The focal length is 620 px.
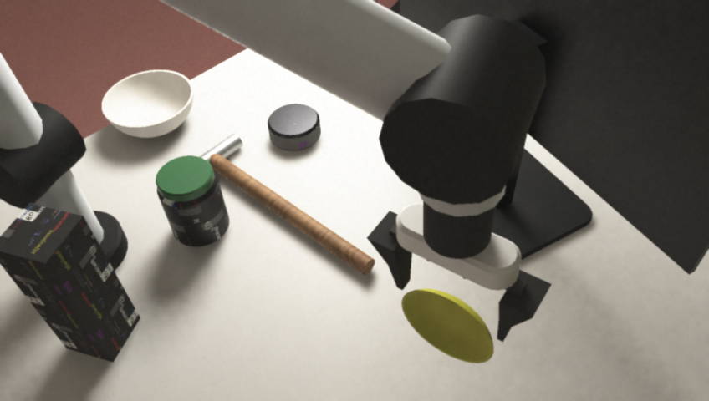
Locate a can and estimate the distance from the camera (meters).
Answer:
(294,127), 0.980 meters

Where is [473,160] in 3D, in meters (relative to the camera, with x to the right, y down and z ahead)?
(0.072, -0.024, 0.375)

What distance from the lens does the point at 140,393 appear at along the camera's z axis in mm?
728

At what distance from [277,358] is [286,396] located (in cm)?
5.0

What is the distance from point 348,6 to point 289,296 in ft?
1.633

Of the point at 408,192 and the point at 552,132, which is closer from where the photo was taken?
the point at 552,132

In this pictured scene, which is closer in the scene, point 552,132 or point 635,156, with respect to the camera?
point 635,156

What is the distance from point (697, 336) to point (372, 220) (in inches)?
17.16

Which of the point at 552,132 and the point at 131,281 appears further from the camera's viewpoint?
the point at 131,281

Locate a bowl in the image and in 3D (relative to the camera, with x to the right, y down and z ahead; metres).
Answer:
(448, 324), at (0.094, 0.125, 0.622)

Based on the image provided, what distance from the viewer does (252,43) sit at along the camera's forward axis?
1.324 feet

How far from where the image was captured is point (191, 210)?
80.7cm

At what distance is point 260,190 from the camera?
2.969 feet

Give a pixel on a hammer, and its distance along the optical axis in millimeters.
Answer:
(283, 205), 883 millimeters

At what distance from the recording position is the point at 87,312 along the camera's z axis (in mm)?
686

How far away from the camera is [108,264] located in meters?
0.705

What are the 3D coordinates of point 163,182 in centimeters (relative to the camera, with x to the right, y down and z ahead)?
(-24.8, -2.3, 80.5)

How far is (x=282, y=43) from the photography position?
0.392m

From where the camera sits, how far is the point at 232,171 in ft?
3.064

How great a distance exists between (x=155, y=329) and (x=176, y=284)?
69 mm
